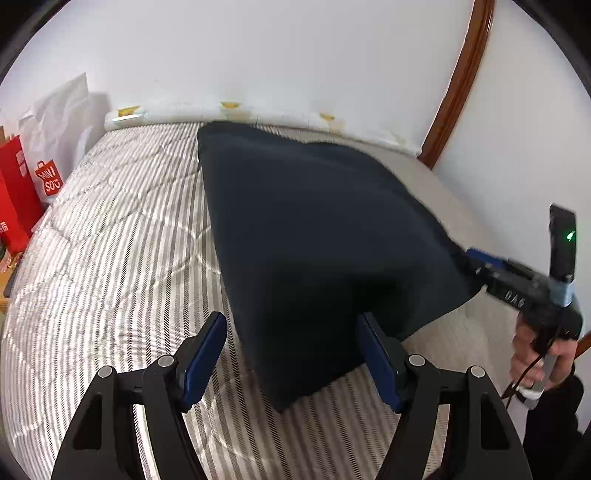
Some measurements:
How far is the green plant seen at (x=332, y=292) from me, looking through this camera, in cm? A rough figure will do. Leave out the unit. not in the image
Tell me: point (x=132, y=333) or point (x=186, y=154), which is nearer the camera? point (x=132, y=333)
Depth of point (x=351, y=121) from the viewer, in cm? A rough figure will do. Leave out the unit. 57
